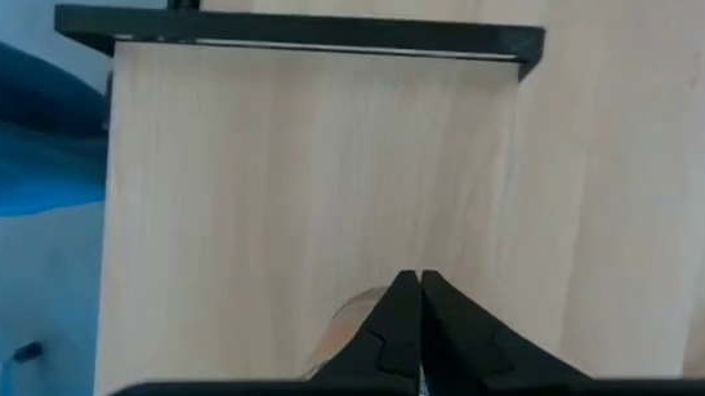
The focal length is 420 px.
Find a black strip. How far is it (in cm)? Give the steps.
Position in the image: (97, 26)
Edge pixels: (56, 28), (541, 52)
Size in the image = sqrt((541 - 56)**2 + (52 - 28)**2) = 486 px
True size ~ 20.1 cm
Distance from the camera = focal length * true size / size in the image = 420 * 20.1 / 486 = 17.4 cm
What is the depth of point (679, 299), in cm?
32.0
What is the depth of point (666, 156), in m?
0.315
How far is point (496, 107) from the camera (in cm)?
18.5
